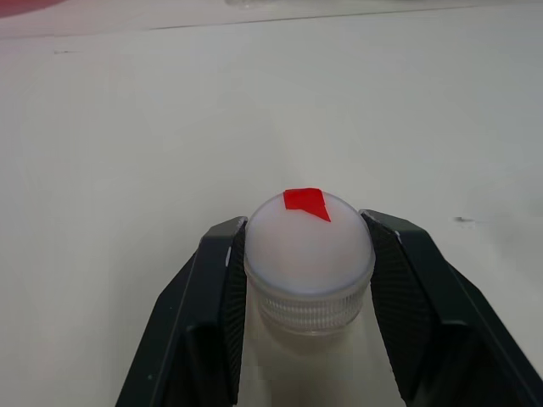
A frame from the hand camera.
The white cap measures 3.2 centimetres across.
